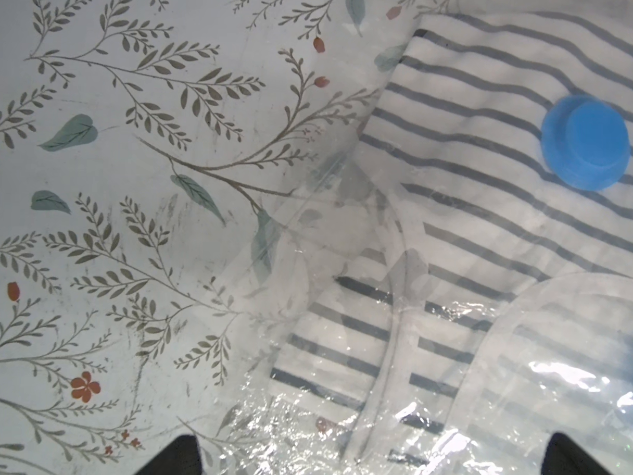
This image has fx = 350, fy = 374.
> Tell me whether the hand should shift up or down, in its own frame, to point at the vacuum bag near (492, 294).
Down.
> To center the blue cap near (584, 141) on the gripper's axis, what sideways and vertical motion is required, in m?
0.123 metres right, then 0.051 metres up.
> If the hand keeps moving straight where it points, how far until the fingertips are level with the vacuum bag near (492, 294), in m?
0.104 metres.
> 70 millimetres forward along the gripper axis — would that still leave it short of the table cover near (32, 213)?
Yes.
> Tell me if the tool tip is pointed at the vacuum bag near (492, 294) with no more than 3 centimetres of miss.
No.
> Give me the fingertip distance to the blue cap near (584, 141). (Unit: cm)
19.6 centimetres.
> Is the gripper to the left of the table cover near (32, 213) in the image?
No.
